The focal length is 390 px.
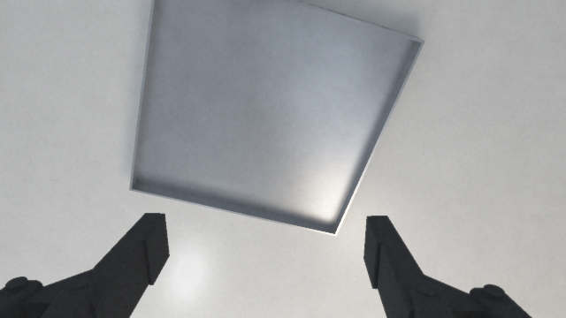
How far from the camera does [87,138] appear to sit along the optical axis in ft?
1.502

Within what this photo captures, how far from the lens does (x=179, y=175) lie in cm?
48.0

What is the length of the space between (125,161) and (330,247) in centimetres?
29.5

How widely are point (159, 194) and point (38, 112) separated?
0.535 ft

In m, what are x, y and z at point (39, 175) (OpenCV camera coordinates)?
(-0.302, 0.020, 0.482)

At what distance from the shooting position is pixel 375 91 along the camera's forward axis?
1.412ft

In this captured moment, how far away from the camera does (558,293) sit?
59.4 cm

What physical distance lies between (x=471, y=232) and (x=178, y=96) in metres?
0.425

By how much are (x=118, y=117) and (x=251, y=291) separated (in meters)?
0.315

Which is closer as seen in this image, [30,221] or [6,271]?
[30,221]

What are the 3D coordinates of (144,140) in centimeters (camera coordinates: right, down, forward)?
(-16.3, -2.1, 45.7)

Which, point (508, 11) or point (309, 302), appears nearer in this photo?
point (508, 11)

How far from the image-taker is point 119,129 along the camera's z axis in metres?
0.453

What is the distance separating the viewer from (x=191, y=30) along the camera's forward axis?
15.62 inches

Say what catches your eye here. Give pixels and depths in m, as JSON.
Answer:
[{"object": "tray", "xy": [265, 107], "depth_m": 0.438}]

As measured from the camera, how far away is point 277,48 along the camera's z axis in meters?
0.406

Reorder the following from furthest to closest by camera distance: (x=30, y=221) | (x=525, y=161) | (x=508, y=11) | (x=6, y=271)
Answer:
1. (x=6, y=271)
2. (x=30, y=221)
3. (x=525, y=161)
4. (x=508, y=11)

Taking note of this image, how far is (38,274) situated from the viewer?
0.563 metres
